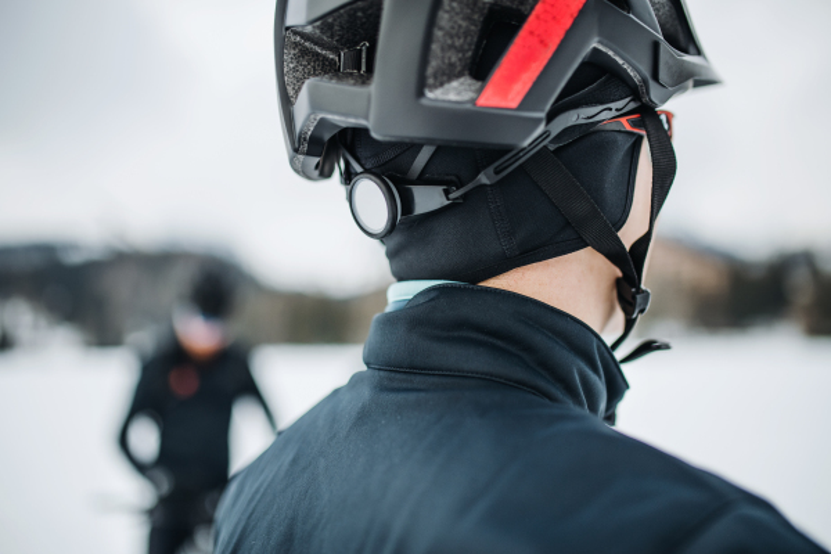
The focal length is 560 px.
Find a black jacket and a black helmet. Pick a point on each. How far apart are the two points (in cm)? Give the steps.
Black jacket: pixel (190, 416), depth ≈ 157.3 cm
Black helmet: pixel (212, 292), depth ≈ 164.1 cm
Offset in the image plane ≈ 34.7 cm
Depth offset = 164.1 − 157.3 = 6.8 cm
Total distance = √(offset in the image plane² + depth offset²) = √(34.7² + 6.8²) = 35.4 cm
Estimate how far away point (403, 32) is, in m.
0.40
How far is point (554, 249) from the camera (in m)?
0.44
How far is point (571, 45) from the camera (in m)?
0.41
